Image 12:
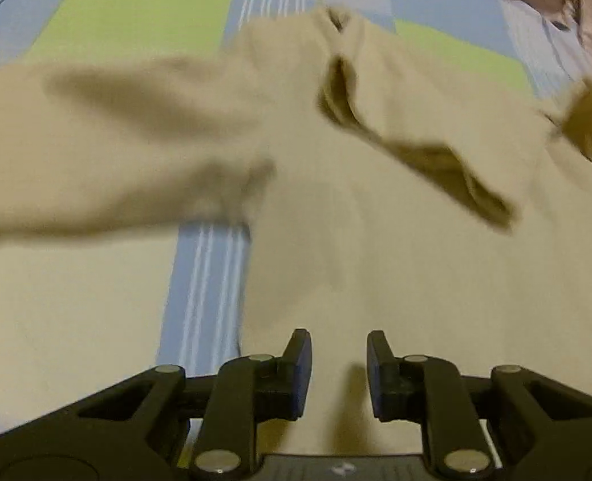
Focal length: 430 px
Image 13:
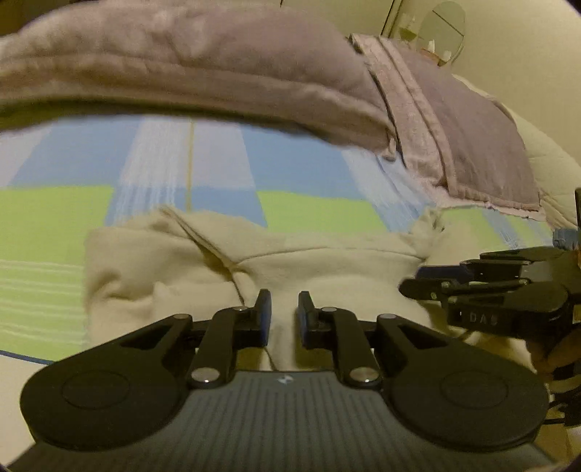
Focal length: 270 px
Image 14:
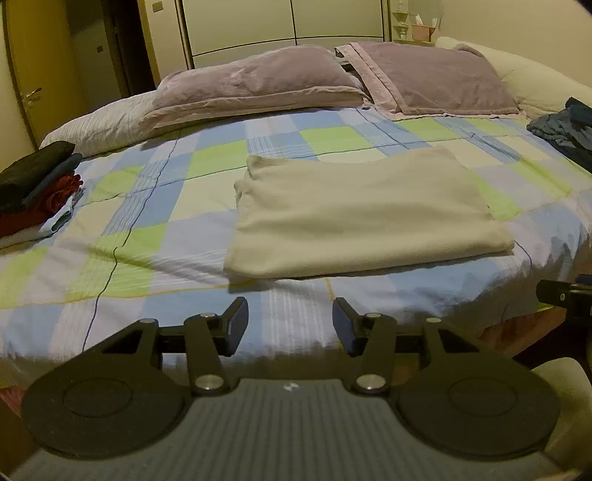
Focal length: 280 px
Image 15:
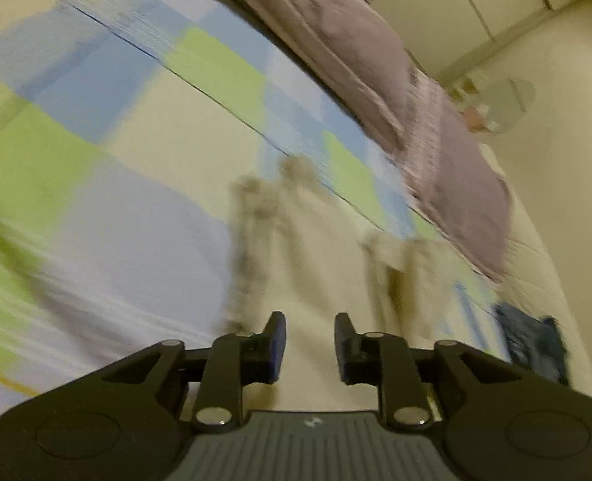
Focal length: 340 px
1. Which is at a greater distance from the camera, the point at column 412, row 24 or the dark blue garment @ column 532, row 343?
the point at column 412, row 24
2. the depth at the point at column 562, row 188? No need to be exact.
approx. 128 cm
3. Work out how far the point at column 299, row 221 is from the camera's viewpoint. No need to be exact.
approx. 28 cm
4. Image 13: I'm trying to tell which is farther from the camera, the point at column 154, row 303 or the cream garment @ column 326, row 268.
the cream garment @ column 326, row 268
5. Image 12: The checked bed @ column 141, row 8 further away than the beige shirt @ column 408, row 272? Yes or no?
yes
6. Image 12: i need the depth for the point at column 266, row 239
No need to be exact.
approx. 21 cm
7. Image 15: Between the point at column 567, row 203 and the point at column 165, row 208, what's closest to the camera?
the point at column 165, row 208
